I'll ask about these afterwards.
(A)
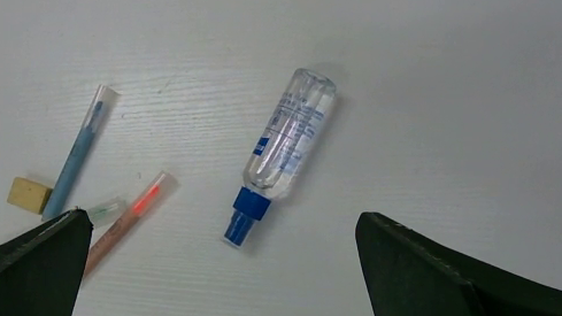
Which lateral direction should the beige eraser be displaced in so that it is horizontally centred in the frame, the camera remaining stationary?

right

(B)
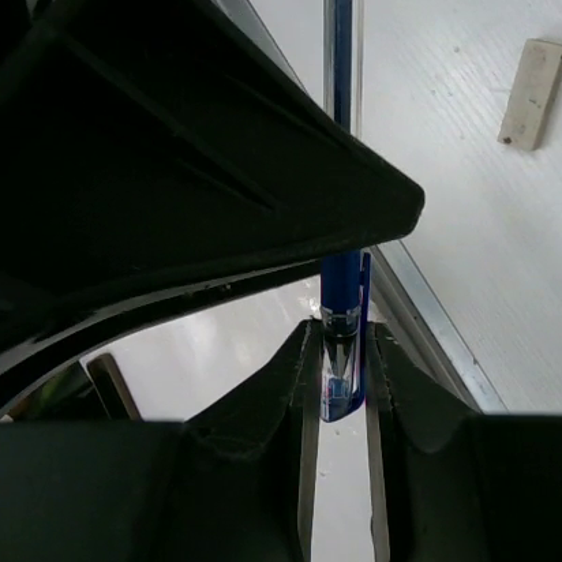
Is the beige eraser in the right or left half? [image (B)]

right

